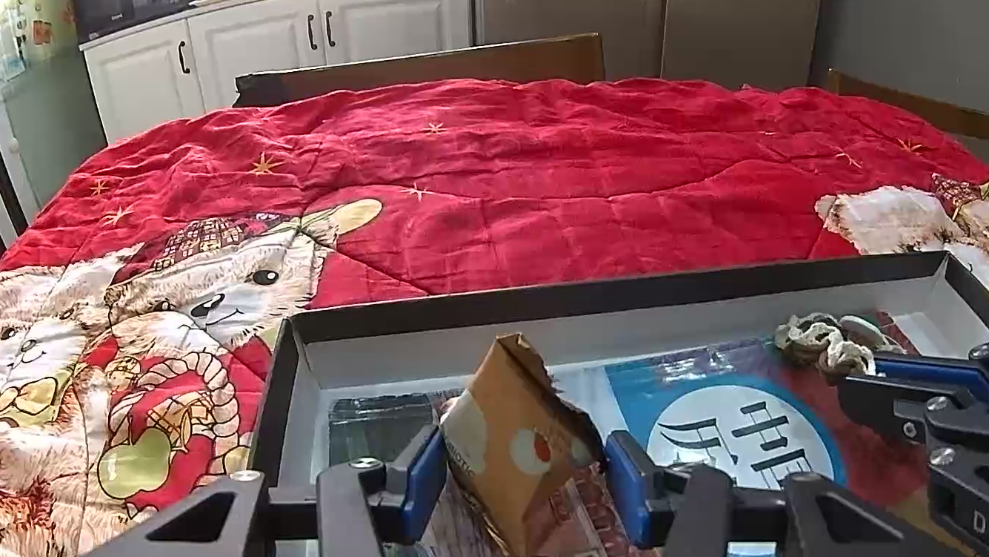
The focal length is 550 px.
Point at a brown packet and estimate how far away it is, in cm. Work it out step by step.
Location: (515, 443)
Edge pixels: (462, 487), (568, 404)
Size in pixels = √((568 − 462)² + (487 − 404)²) = 135 px
Real size ≈ 3.4 cm
Distance from the camera = focal length × real size / size in pixels = 550 × 3.4 / 135 = 13.9 cm
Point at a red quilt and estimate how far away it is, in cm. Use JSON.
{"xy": [100, 375], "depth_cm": 21.4}
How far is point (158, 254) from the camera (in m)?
0.291
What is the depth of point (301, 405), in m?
0.183
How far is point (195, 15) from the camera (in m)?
1.307
